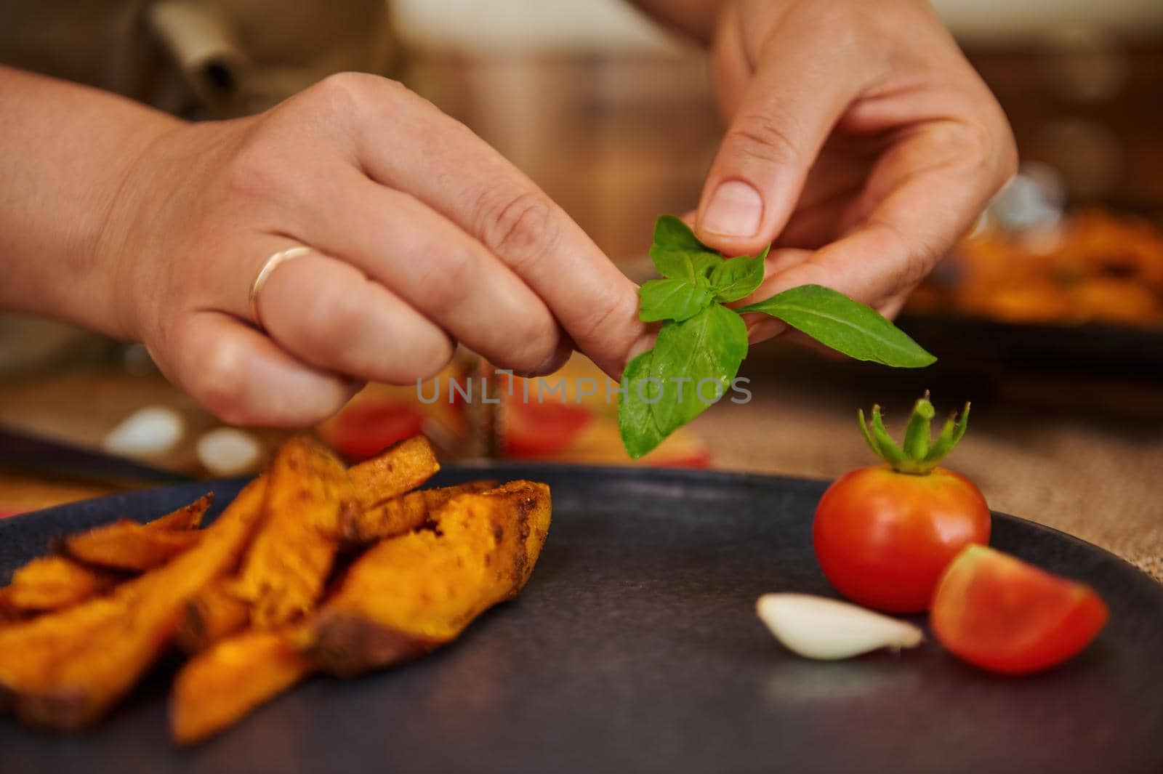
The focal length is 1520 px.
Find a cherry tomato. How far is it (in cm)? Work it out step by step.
Position in the image: (899, 518)
Opposite edges: (858, 602), (967, 407)
Apparent size = √((967 − 858)² + (602 − 407)²) = 223 px
Actual size ≈ 4.8 cm
Distance from the camera = focal length × actual size / apparent size = 1520 × 4.8 / 223 = 32.7 cm
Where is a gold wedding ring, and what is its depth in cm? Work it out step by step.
Position in the image: (267, 275)
Opposite edges: (250, 317), (300, 244)
Apparent size = √((300 − 250)² + (317 − 244)²) = 88 px
Actual size ≈ 1.8 cm
Distance from the camera = focal length × actual size / apparent size = 1520 × 1.8 / 88 = 31.1 cm
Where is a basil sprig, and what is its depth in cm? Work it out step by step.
Position in the image: (722, 333)
Opposite edges: (627, 366), (874, 310)
Apparent size = √((874 − 627)² + (366 − 310)²) = 253 px
Actual size ≈ 5.4 cm
Distance from the camera = focal length × actual size / apparent size = 1520 × 5.4 / 253 = 32.4 cm
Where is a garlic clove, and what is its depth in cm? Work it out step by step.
Position in the image: (831, 626)
Opposite edges: (756, 611), (922, 639)
Apparent size = √((922 − 756)² + (639 − 611)²) = 168 px
Actual size ≈ 3.3 cm
Distance from the camera = focal length × actual size / apparent size = 1520 × 3.3 / 168 = 29.9 cm
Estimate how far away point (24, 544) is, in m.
0.34
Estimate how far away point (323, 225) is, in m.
0.31
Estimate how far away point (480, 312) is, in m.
0.31
